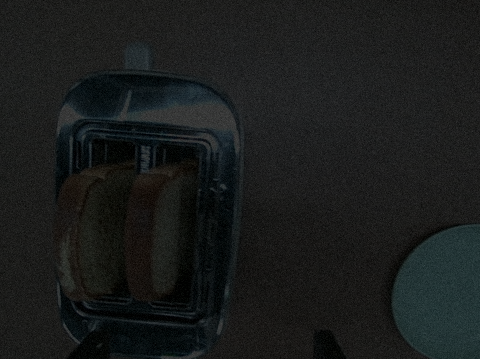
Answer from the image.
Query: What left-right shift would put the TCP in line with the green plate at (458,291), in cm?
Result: 32.0 cm right, more or less.
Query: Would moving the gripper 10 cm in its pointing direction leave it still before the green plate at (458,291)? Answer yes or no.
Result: yes
